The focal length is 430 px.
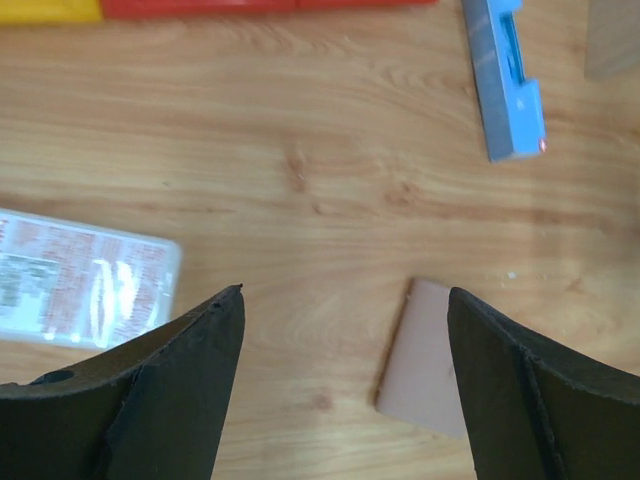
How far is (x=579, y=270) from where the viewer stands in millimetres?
394

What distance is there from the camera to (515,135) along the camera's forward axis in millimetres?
343

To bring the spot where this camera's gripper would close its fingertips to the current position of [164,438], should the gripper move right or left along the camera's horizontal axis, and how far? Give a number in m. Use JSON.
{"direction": "left", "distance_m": 0.039}

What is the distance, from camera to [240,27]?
0.315 m

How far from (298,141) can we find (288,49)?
7.0cm

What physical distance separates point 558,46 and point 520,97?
0.116m

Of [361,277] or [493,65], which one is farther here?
[493,65]

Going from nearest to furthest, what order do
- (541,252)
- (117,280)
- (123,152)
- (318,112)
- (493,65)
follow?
(117,280)
(123,152)
(318,112)
(493,65)
(541,252)

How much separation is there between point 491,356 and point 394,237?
0.240 m

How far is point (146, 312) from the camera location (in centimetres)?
25.7

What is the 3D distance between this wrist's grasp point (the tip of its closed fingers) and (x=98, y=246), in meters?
0.170

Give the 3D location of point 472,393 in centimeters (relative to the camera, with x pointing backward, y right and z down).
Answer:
(-11.6, 4.2, 4.3)

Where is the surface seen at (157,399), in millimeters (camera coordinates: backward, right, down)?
(-83, -31, 30)

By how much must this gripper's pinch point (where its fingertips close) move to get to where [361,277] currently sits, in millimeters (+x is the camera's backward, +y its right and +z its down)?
(-180, 23, 10)

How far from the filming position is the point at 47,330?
24.2 cm

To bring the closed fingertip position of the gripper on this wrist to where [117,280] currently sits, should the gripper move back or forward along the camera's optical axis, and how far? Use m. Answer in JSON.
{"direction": "forward", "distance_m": 0.105}

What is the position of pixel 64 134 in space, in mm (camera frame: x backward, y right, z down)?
(-277, -157, -65)

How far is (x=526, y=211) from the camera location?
38.0cm

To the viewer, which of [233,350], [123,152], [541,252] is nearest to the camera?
[233,350]

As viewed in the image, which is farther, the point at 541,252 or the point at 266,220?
the point at 541,252

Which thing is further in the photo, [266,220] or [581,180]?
[581,180]

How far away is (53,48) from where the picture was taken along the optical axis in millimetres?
279

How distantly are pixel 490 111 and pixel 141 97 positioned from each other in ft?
0.893

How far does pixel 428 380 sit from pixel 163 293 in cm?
20.2

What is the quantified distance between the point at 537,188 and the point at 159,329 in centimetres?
37.6

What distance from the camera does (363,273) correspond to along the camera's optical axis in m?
0.329

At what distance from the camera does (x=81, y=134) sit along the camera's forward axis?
280mm
